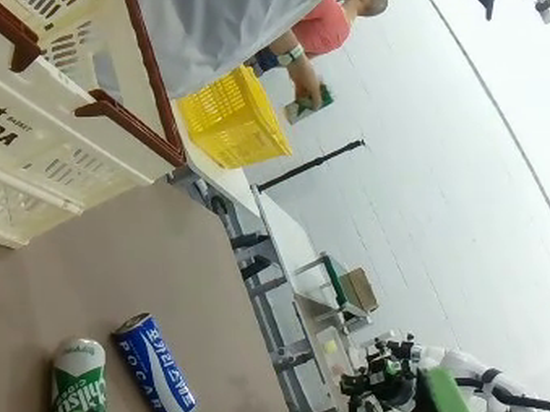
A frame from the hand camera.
> Is it point (421, 164) or point (253, 232) that's closer to the camera?
1. point (253, 232)
2. point (421, 164)
1. point (253, 232)
> Can you tell how far point (184, 344) is from the camera?
1. 0.20 metres
2. 0.42 metres
3. 0.87 metres
4. 1.82 metres
3. 0.87 metres
> Point (469, 184) is how far from the camera?
1. 38.57 metres
2. 9.12 metres
3. 18.75 metres
4. 4.43 metres
4. 4.43 metres
> Distance of point (430, 210) from the lens?
1. 4.51 metres
2. 2.25 metres
1. 4.51 metres
> Quick check: how far is point (184, 344) from point (430, 210)?
1. 1.77 metres
2. 0.81 metres
3. 8.54 metres
4. 3.89 metres
4. 3.89 metres
